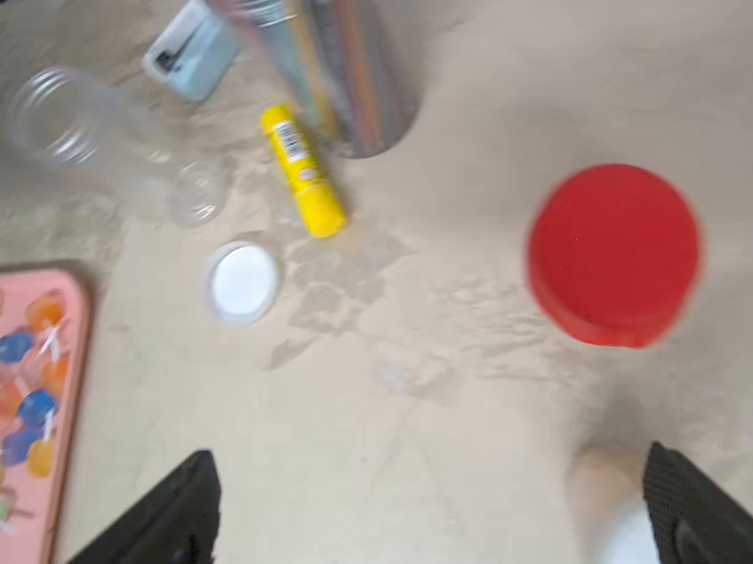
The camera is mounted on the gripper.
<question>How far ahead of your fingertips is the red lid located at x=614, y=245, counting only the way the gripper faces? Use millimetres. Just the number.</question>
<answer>102</answer>
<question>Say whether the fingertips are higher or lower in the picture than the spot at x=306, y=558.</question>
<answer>Higher</answer>
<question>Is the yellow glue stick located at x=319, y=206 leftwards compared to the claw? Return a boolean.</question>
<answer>True</answer>
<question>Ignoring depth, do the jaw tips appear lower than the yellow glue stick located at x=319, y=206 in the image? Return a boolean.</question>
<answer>True</answer>
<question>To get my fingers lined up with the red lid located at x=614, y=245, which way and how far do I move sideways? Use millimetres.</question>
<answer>right by 73</answer>
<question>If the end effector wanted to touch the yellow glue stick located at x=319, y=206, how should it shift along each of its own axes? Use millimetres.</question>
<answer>left by 81, then down by 39, then forward by 218</answer>
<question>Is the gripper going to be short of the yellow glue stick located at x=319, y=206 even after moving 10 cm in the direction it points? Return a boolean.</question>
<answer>True</answer>
